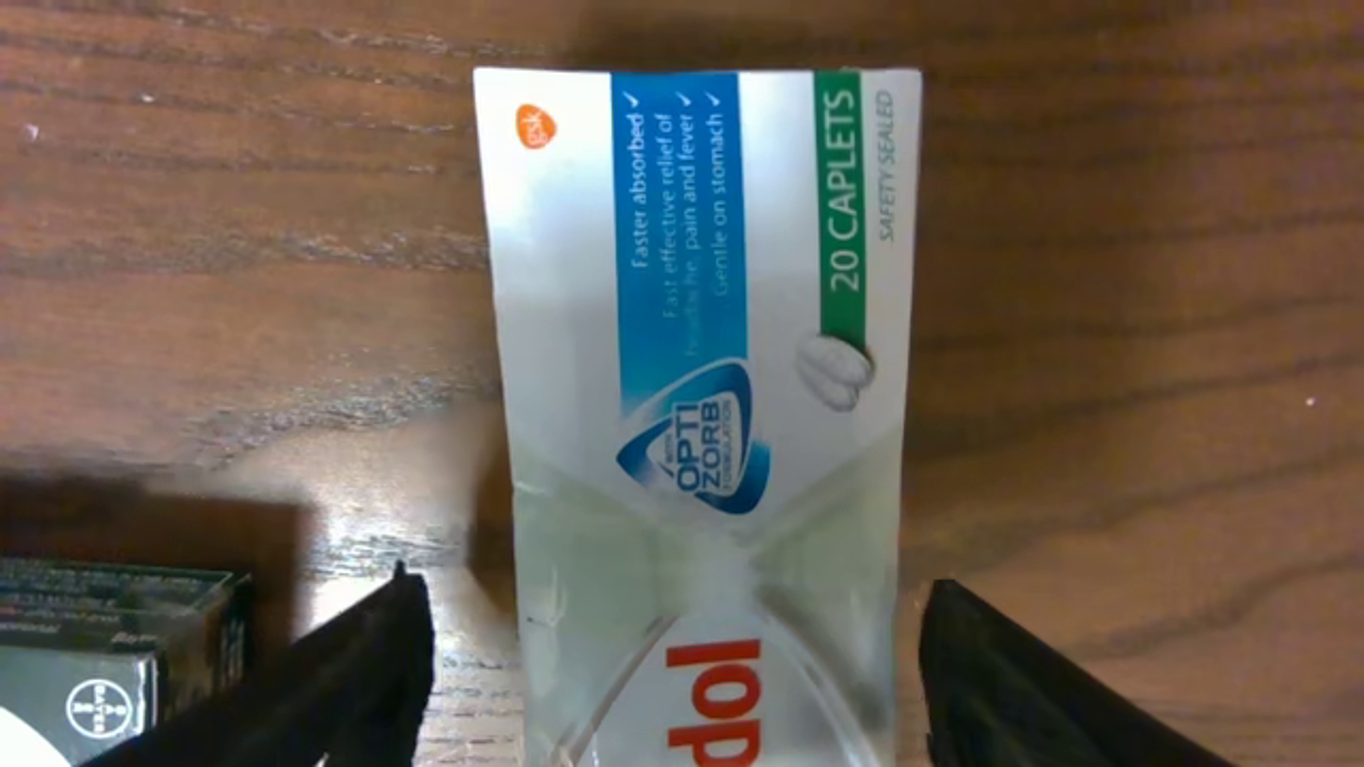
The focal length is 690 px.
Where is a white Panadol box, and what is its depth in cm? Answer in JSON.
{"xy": [697, 194], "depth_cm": 7.2}
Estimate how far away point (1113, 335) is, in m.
0.113
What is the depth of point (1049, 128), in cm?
10.7
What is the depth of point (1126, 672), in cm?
12.2
